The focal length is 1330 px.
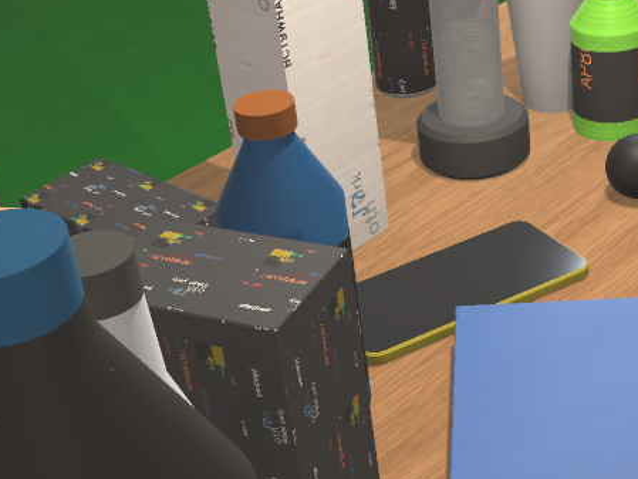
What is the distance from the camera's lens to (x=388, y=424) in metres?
0.709

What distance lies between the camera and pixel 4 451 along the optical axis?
279mm

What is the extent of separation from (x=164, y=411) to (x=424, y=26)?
0.775 m

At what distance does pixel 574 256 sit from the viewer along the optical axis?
32.04 inches

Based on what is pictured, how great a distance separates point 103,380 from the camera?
0.942 ft

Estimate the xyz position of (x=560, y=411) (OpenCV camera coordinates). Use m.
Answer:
(0.120, 0.086, 0.655)

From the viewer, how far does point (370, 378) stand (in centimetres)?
74.6

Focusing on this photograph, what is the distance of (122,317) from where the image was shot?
435mm

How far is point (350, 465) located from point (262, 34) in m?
0.297

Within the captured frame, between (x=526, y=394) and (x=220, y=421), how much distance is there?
7.48 inches

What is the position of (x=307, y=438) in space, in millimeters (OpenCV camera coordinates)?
(-5, 82, 544)

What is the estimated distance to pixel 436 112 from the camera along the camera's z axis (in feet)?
3.131

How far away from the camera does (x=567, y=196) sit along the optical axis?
2.939 feet
